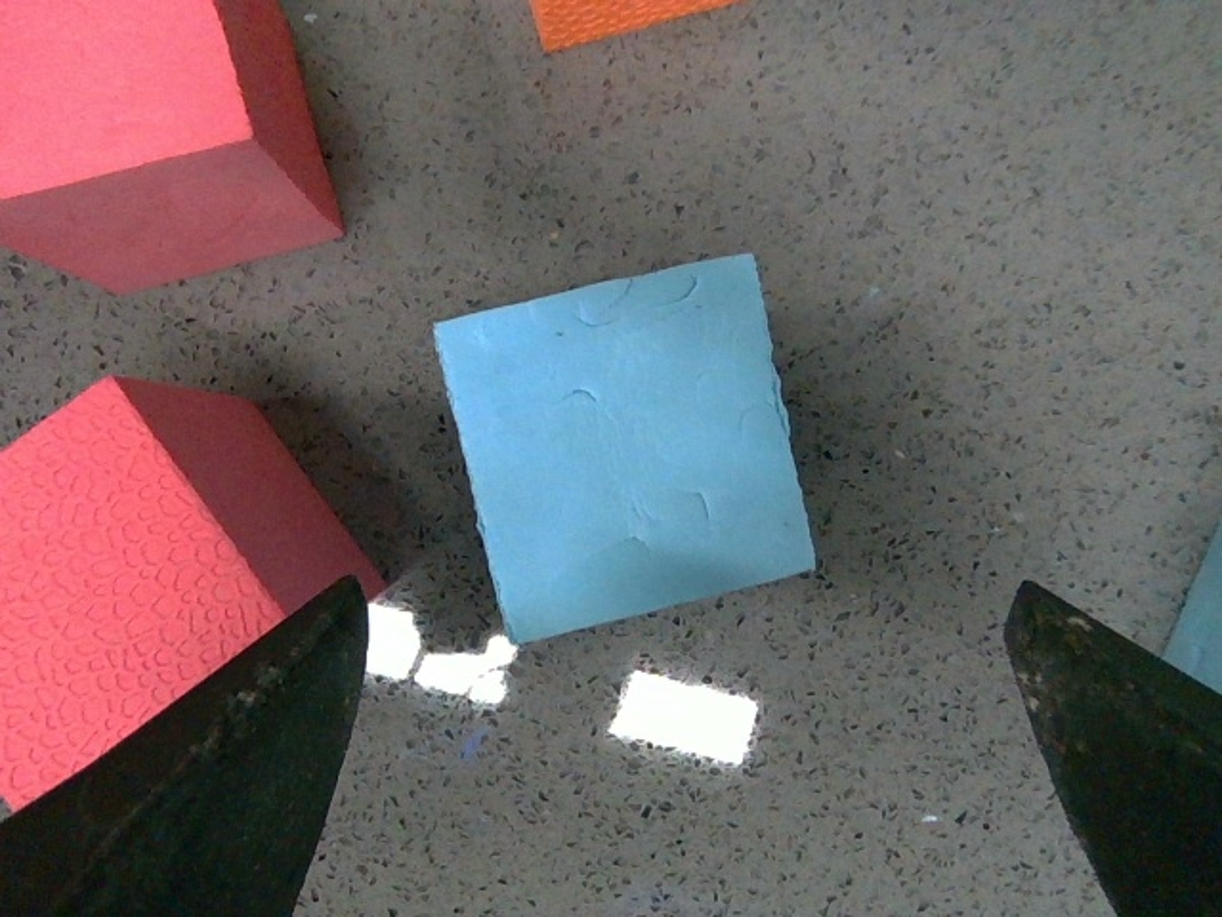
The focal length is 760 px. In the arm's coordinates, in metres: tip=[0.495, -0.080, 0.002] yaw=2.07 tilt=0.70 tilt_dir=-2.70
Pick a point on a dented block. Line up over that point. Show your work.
Dented block: pixel (163, 161)
Spot straight below the gripper: (655, 606)
Error right in the picture ≈ -0.089 m
Error up in the picture ≈ 0.075 m
Picture right, in the arm's axes = (cos(yaw), sin(yaw)) = (cos(2.07), sin(2.07)) = (-0.479, 0.878)
Picture up, in the arm's axes = (-sin(yaw), cos(yaw)) = (-0.878, -0.479)
Move = error right · picture right + error up · picture up = -0.089 · (-0.479, 0.878) + 0.075 · (-0.878, -0.479) = (-0.023, -0.114) m
Target = tip + move = (0.495, -0.080) + (-0.023, -0.114) = (0.472, -0.194) m
Length of the move = √((-0.023)² + (-0.114)²) = 0.116 m
Lined up to begin with (within 0.02 m)? 0.116 ≥ 0.02, so no
